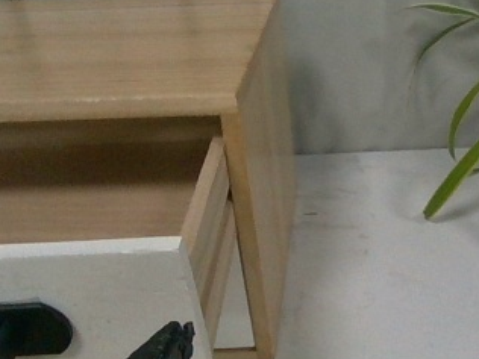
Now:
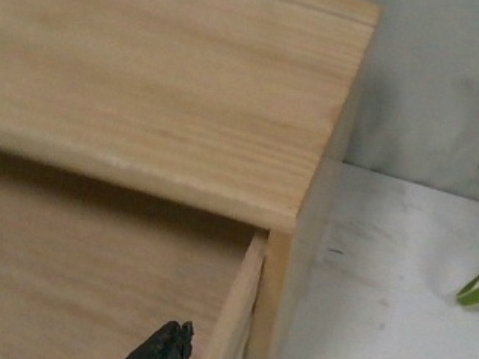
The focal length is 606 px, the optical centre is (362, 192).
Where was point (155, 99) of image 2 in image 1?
[109, 68]
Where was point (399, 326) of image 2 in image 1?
[381, 248]
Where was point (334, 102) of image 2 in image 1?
[250, 42]
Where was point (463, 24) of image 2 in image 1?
out of view
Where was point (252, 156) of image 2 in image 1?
[193, 77]
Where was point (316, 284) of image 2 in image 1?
[300, 239]
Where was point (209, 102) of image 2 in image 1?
[152, 61]
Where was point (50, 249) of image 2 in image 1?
[61, 215]
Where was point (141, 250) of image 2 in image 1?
[134, 198]
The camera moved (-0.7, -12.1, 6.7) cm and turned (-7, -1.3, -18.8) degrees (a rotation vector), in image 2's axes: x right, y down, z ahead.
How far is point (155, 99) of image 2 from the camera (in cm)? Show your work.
In image 1: (109, 68)
Lens distortion: small
With the camera's turn undone = (109, 68) rotated by (7, 1.3, 18.8) degrees = (182, -85)
Parallax in y = -85 - 99 = -184 px
Pixels from centre = -85 - 192 = -277 px
Depth = (focal length · move down - pixels from centre · move ahead) / parallax = (606 · (-12.1) - (-277) · 6.7) / (-184) = (-7332.6 - (-1855.9)) / (-184) = -5476.7 / (-184) = 29.8 cm
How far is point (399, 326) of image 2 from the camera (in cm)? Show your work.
In image 1: (381, 248)
Lens distortion: small
With the camera's turn undone = (381, 248) rotated by (7, 1.3, 18.8) degrees = (387, 180)
Parallax in y = 180 - 326 = -146 px
Pixels from centre = 180 - 192 = -12 px
Depth = (focal length · move down - pixels from centre · move ahead) / parallax = (606 · (-12.1) - (-12) · 6.7) / (-146) = (-7332.6 - (-80.4)) / (-146) = -7252.2 / (-146) = 49.7 cm
